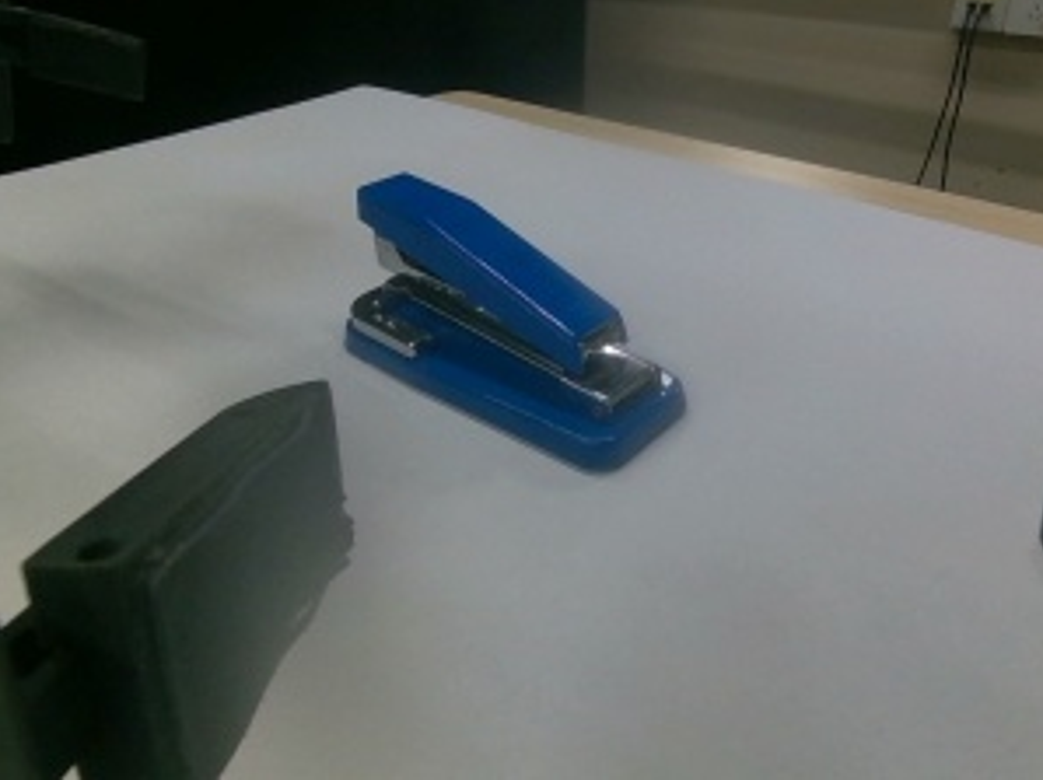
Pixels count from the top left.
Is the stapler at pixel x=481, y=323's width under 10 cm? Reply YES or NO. YES
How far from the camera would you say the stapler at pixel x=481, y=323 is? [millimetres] 263
